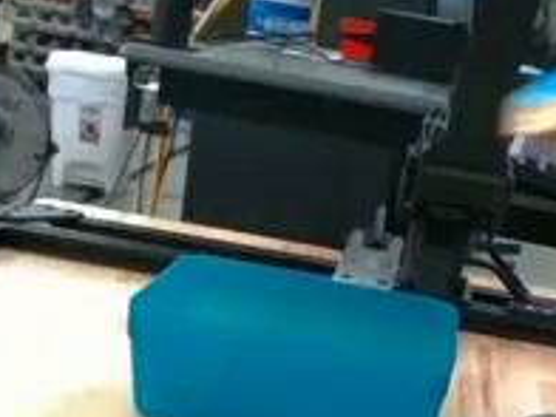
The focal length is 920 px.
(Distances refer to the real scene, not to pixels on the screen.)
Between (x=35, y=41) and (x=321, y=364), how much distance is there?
3.62 meters

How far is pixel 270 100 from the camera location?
1.49 m

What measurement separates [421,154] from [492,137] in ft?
0.19

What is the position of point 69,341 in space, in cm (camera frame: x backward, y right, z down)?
(-65.7, -14.4, 9.5)

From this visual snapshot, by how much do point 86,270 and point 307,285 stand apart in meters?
0.27

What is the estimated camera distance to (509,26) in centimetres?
64.1

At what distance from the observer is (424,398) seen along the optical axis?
52.2 cm

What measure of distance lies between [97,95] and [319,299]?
3.07 m

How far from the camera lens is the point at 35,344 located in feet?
2.11

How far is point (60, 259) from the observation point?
0.84 m

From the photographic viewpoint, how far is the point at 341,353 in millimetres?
524

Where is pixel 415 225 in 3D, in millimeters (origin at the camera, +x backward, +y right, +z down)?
(-765, 116, 15)

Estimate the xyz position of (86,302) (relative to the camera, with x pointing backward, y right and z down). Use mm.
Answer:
(-740, -148, 75)

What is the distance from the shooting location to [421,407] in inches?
20.59

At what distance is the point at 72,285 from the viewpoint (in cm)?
77.4

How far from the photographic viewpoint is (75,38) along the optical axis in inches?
153.11
